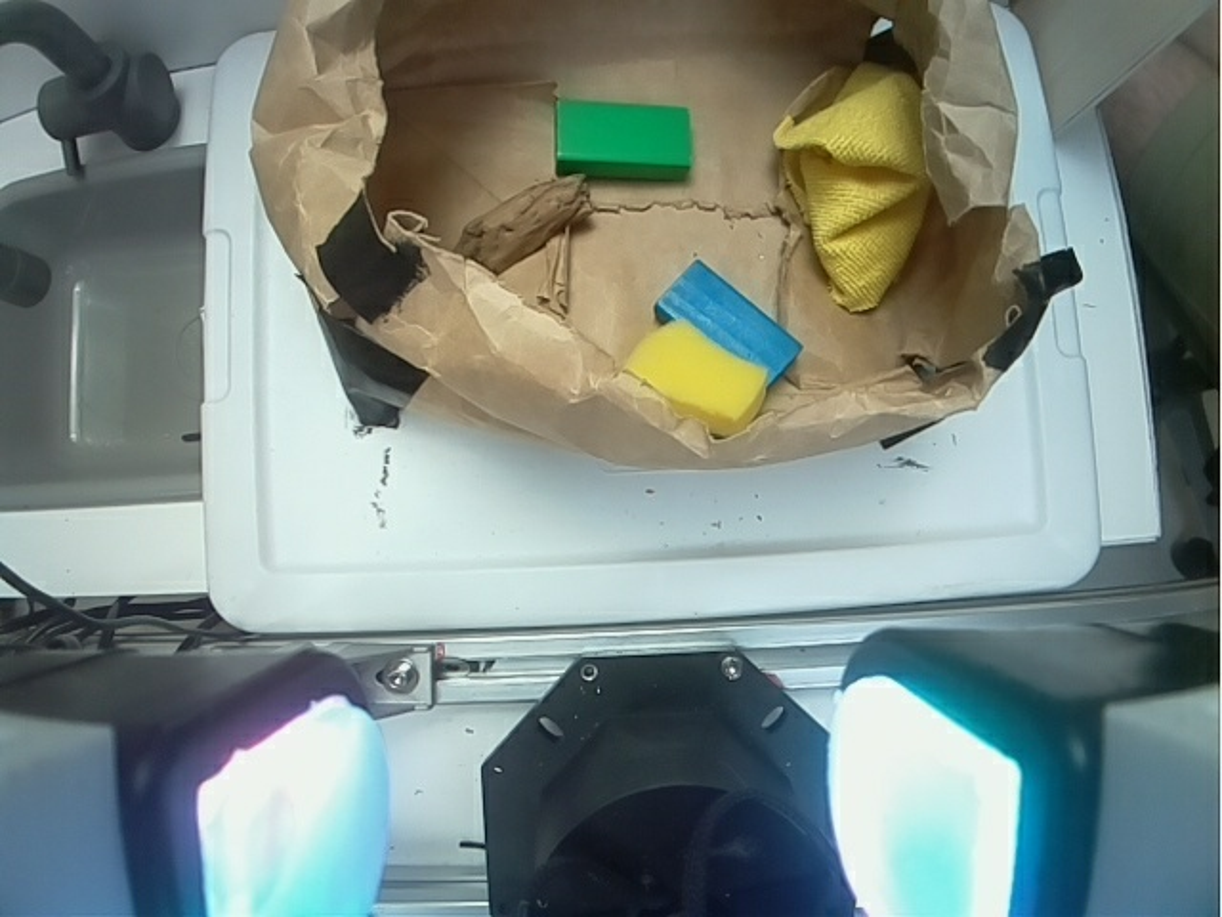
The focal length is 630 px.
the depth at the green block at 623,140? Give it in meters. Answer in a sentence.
The green block at 623,140 appears at a camera distance of 0.277 meters.
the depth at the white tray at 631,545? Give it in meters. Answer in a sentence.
The white tray at 631,545 appears at a camera distance of 0.282 meters.
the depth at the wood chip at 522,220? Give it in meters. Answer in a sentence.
The wood chip at 522,220 appears at a camera distance of 0.274 meters.
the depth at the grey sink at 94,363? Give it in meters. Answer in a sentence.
The grey sink at 94,363 appears at a camera distance of 0.303 meters.
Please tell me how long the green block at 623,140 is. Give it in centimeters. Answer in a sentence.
The longest visible dimension of the green block at 623,140 is 6.1 centimeters.
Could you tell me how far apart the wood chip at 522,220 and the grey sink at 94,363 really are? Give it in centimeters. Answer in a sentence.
In the real scene, the wood chip at 522,220 and the grey sink at 94,363 are separated by 23.0 centimeters, point to point.
